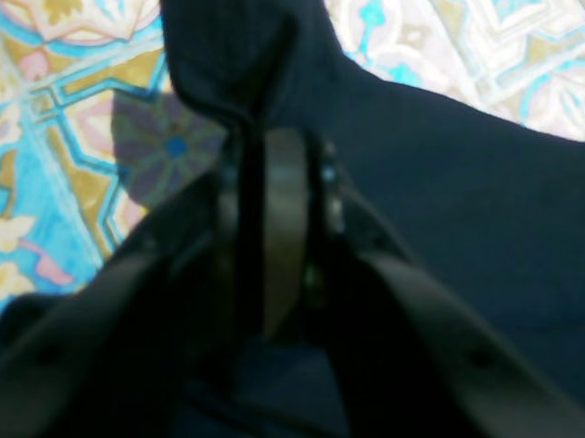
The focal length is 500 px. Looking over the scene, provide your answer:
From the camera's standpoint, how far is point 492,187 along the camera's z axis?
19.7cm

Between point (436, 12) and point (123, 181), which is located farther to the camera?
point (436, 12)

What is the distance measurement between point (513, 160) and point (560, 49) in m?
0.088

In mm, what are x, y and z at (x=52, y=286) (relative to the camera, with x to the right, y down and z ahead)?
(-86, 24, 177)

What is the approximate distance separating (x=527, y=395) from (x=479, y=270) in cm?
13.7

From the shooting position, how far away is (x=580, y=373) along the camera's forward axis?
0.646ft

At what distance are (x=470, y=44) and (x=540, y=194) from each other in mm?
81

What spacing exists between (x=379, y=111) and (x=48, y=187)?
127mm

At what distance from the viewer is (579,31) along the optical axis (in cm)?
25.2

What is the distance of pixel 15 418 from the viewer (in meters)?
0.055

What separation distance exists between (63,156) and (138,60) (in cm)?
4.8

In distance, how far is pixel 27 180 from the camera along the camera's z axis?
0.180 meters

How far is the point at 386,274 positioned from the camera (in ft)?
0.264

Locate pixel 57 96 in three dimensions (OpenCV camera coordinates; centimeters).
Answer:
(-9.0, -4.7, 18.7)

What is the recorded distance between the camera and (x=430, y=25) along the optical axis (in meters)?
0.230

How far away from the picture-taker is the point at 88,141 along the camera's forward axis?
18.8 centimetres

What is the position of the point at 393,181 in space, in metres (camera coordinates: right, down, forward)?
(0.037, -0.014, 0.189)

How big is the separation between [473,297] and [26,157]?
0.567 ft

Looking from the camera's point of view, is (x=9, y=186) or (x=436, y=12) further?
(x=436, y=12)

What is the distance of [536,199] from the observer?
0.200m
